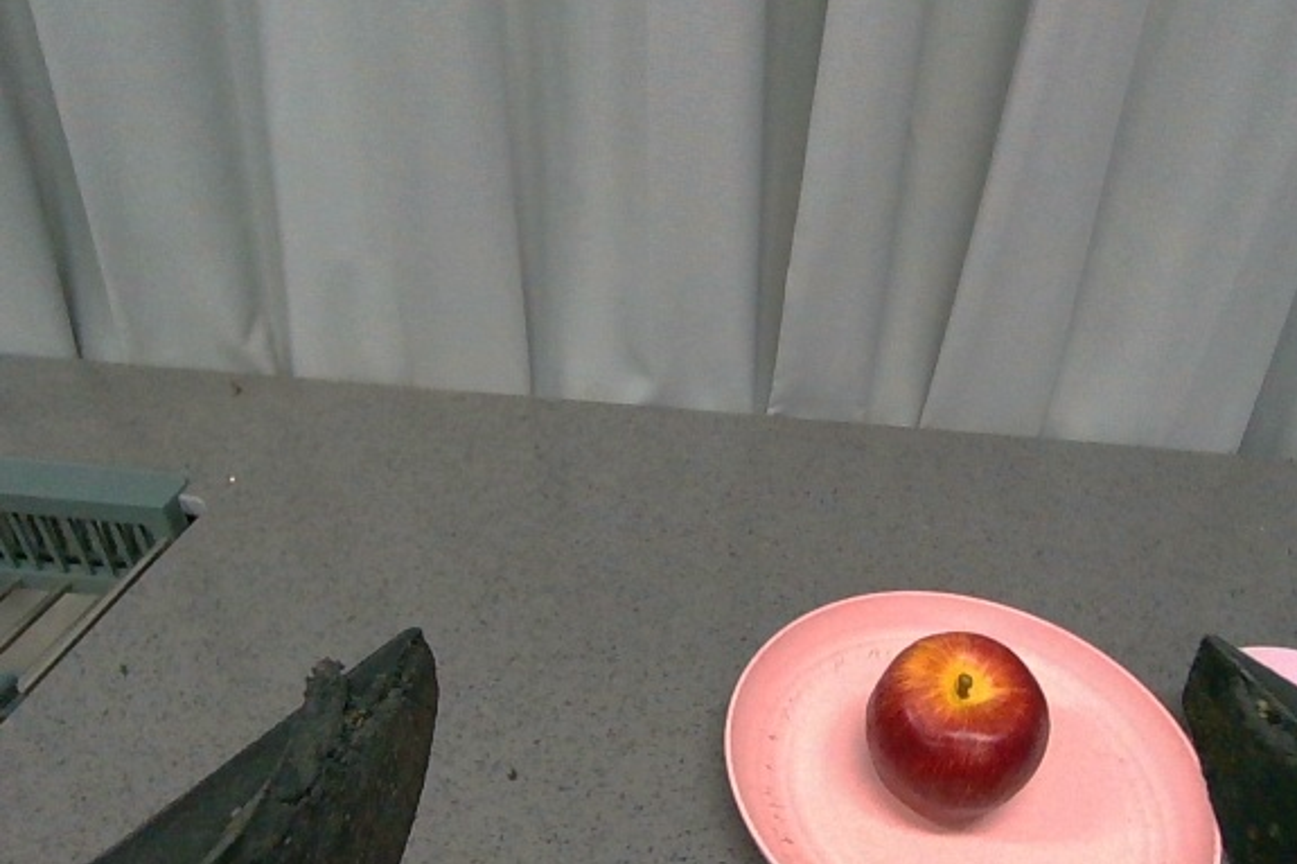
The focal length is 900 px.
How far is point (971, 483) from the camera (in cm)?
67.9
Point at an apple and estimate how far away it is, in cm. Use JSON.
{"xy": [955, 709], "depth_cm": 38.5}
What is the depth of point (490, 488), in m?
0.638
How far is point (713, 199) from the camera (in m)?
0.656
